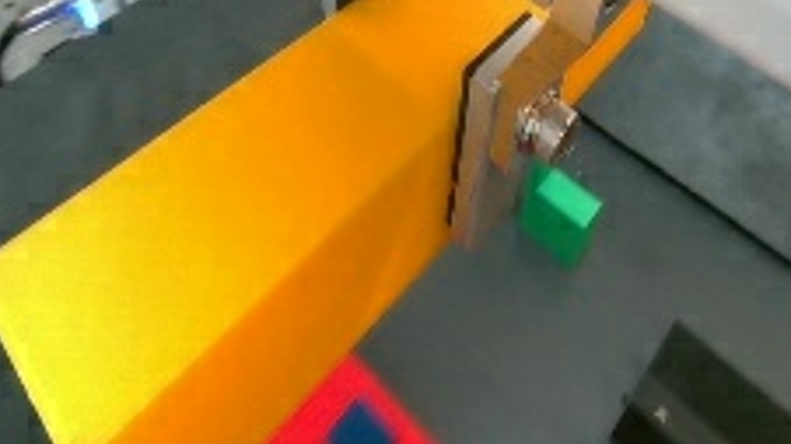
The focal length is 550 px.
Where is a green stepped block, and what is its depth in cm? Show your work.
Pixel: (558, 215)
Edge pixels: (523, 204), (593, 227)
Span in the image = √((593 − 523)² + (227 − 204)²) = 74 px
True span ≈ 6.4 cm
Distance from the camera = focal length × true span / span in the image = 550 × 6.4 / 74 = 47.6 cm
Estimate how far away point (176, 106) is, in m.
0.437
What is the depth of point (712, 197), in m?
0.537
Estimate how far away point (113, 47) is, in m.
0.412
